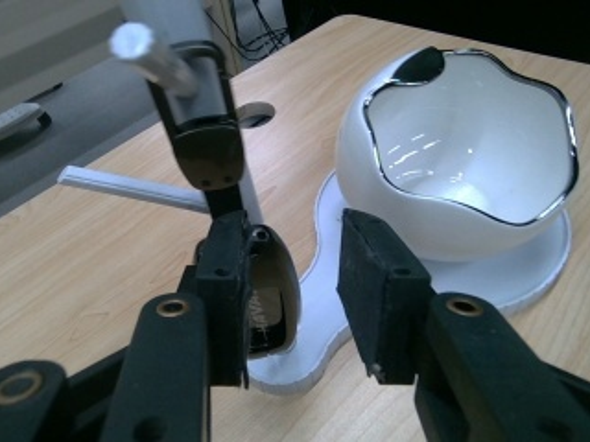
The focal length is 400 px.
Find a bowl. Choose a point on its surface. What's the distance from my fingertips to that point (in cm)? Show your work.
Where the fingertips would meet: pixel (288, 247), depth ~ 11.4 cm
Bowl: pixel (460, 168), depth ~ 28.6 cm
Forward = object depth - fingertip depth = 28.6 - 11.4 = 17.2 cm
Right of the fingertips ~ 13.8 cm
Down from the fingertips ~ -4.5 cm
Distance = sqrt(forward**2 + right**2 + down**2) = sqrt(17.2**2 + 13.8**2 + (-4.5)**2) = 22.5 cm
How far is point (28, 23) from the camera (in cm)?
115.0
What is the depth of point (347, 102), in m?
0.42
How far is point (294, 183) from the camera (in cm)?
35.0
